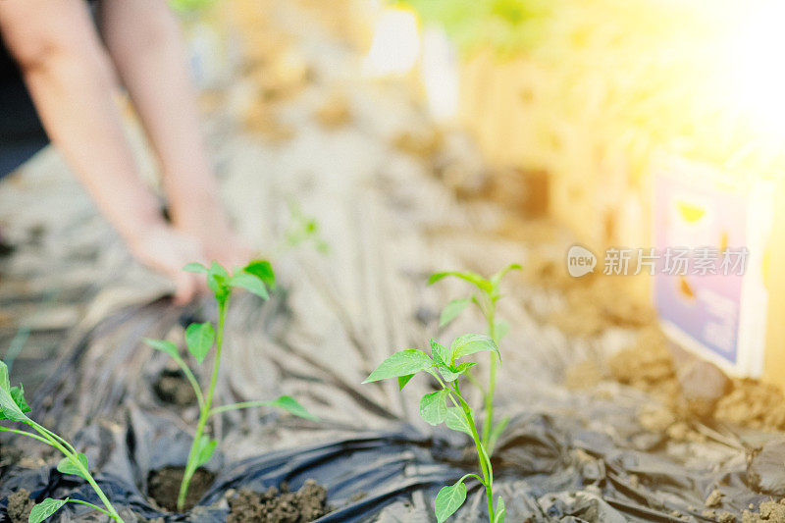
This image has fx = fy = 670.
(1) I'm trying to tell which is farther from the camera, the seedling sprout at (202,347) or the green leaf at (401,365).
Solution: the seedling sprout
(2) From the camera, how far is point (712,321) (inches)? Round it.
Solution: 26 inches
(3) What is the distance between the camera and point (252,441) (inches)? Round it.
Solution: 25 inches
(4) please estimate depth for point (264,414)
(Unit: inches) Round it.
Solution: 26 inches
